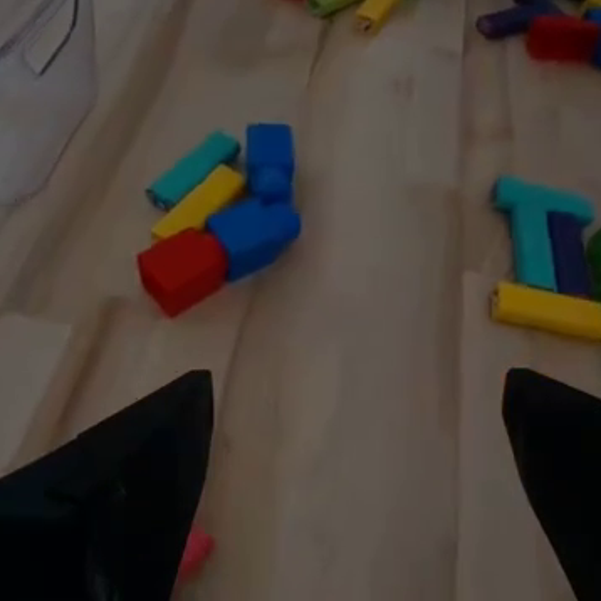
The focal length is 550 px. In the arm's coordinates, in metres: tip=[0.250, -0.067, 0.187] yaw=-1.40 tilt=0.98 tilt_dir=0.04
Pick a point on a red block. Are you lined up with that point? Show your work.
Red block: pixel (183, 262)
Spot straight below the gripper: (266, 571)
Gap right in the image ≈ -0.060 m
Gap up in the image ≈ 0.156 m
Image right, in the arm's axes = (cos(yaw), sin(yaw)) = (cos(-1.40), sin(-1.40)) = (0.170, -0.985)
Image up, in the arm's axes = (-sin(yaw), cos(yaw)) = (0.985, 0.170)
Move = gap right × image right + gap up × image up = -0.060 × (0.170, -0.985) + 0.156 × (0.985, 0.170) = (0.143, 0.086) m
Target = tip + move = (0.250, -0.067) + (0.143, 0.086) = (0.393, 0.019) m
Distance to move = √(0.143² + 0.086²) = 0.167 m
Lined up (within 0.02 m)? 0.167 ≥ 0.02, so no
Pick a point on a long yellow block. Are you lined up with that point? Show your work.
Long yellow block: pixel (534, 308)
Spot straight below the gripper: (266, 571)
Gap right in the image ≈ 0.166 m
Gap up in the image ≈ 0.158 m
Image right, in the arm's axes = (cos(yaw), sin(yaw)) = (cos(-1.40), sin(-1.40)) = (0.170, -0.985)
Image up, in the arm's axes = (-sin(yaw), cos(yaw)) = (0.985, 0.170)
Move = gap right × image right + gap up × image up = 0.166 × (0.170, -0.985) + 0.158 × (0.985, 0.170) = (0.184, -0.137) m
Target = tip + move = (0.250, -0.067) + (0.184, -0.137) = (0.434, -0.204) m
Distance to move = √(0.184² + (-0.137)²) = 0.229 m
Lined up (within 0.02 m)? 0.229 ≥ 0.02, so no
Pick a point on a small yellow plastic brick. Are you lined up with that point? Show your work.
Small yellow plastic brick: pixel (214, 195)
Spot straight below the gripper: (266, 571)
Gap right in the image ≈ -0.050 m
Gap up in the image ≈ 0.224 m
Image right, in the arm's axes = (cos(yaw), sin(yaw)) = (cos(-1.40), sin(-1.40)) = (0.170, -0.985)
Image up, in the arm's axes = (-sin(yaw), cos(yaw)) = (0.985, 0.170)
Move = gap right × image right + gap up × image up = -0.050 × (0.170, -0.985) + 0.224 × (0.985, 0.170) = (0.212, 0.087) m
Target = tip + move = (0.250, -0.067) + (0.212, 0.087) = (0.462, 0.020) m
Distance to move = √(0.212² + 0.087²) = 0.229 m
Lined up (within 0.02 m)? 0.229 ≥ 0.02, so no
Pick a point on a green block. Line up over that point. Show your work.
Green block: pixel (217, 150)
Spot straight below the gripper: (266, 571)
Gap right in the image ≈ -0.052 m
Gap up in the image ≈ 0.269 m
Image right, in the arm's axes = (cos(yaw), sin(yaw)) = (cos(-1.40), sin(-1.40)) = (0.170, -0.985)
Image up, in the arm's axes = (-sin(yaw), cos(yaw)) = (0.985, 0.170)
Move = gap right × image right + gap up × image up = -0.052 × (0.170, -0.985) + 0.269 × (0.985, 0.170) = (0.256, 0.097) m
Target = tip + move = (0.250, -0.067) + (0.256, 0.097) = (0.506, 0.030) m
Distance to move = √(0.256² + 0.097²) = 0.274 m
Lined up already (within 0.02 m)? 0.274 ≥ 0.02, so no
